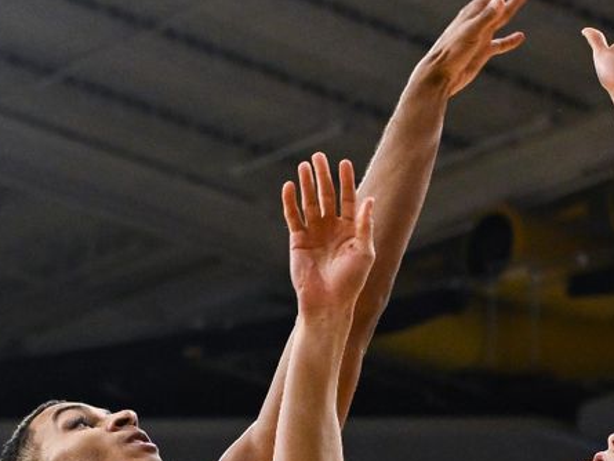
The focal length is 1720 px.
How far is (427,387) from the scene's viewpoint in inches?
580

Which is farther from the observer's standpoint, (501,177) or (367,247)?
(501,177)

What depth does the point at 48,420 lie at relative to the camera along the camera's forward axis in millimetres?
3572

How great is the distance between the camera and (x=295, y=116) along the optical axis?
11.2 m

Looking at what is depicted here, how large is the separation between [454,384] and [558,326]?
1893 mm

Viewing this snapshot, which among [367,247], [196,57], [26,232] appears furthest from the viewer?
[26,232]

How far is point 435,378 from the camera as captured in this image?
14609mm

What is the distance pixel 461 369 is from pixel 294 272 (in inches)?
418

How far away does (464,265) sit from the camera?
1194 cm

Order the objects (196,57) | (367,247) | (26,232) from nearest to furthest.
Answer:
1. (367,247)
2. (196,57)
3. (26,232)

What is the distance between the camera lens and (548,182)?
37.6ft

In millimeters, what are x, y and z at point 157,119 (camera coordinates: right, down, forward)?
(-972, -724, 11303)

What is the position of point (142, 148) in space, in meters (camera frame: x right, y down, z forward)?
(-1.10, -0.55, 11.57)

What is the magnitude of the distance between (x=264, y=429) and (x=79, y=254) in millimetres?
10413

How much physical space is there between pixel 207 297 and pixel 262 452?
36.2 ft

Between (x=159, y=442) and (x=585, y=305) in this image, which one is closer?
(x=585, y=305)

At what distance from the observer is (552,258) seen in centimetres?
1162

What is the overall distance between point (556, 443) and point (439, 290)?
278 centimetres

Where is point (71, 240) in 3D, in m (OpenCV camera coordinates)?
(-1.87, 0.08, 13.67)

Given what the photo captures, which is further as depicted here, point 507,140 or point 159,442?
point 159,442

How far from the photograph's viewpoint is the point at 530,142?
11268mm

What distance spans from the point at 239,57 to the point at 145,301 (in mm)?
4518

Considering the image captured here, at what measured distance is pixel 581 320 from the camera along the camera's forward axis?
12.7 meters
